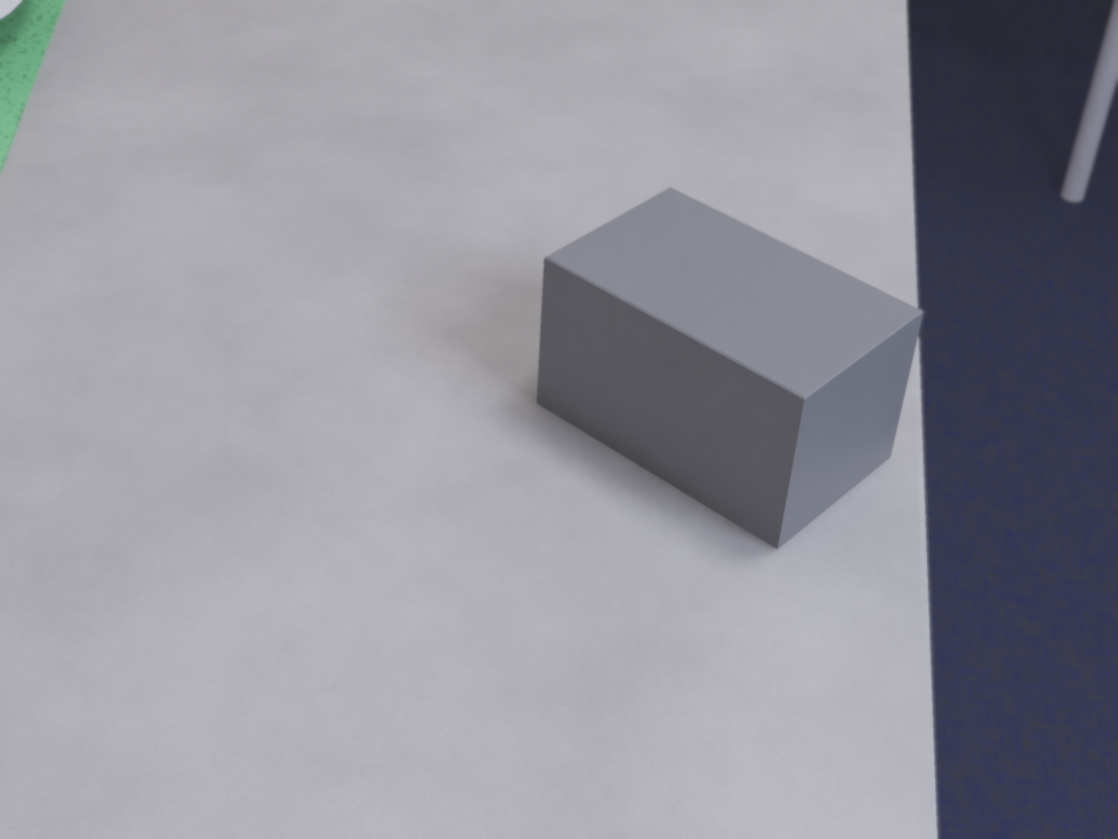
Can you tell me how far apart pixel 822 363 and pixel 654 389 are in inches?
1.85

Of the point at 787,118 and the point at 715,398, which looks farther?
the point at 787,118

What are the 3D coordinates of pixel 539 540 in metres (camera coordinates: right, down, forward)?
(-0.005, 0.031, 0.425)

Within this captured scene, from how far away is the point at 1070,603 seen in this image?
155.9 centimetres

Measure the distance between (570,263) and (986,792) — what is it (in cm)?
106.5

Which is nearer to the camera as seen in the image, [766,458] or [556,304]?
[766,458]

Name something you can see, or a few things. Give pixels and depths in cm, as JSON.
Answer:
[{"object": "block", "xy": [724, 361], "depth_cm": 40.9}]

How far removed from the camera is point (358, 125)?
589 mm

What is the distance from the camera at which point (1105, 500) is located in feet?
5.506

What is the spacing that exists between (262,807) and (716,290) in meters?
0.173

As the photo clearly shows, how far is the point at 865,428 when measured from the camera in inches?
17.07

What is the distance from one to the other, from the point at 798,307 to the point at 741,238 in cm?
3.4

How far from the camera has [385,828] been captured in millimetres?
353

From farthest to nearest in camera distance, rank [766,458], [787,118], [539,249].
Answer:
1. [787,118]
2. [539,249]
3. [766,458]

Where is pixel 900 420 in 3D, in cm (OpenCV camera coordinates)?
(9.7, 0.0, 47.1)

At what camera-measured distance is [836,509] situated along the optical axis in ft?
1.445

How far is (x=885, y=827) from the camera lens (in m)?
0.360

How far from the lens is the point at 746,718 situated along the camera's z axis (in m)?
0.382
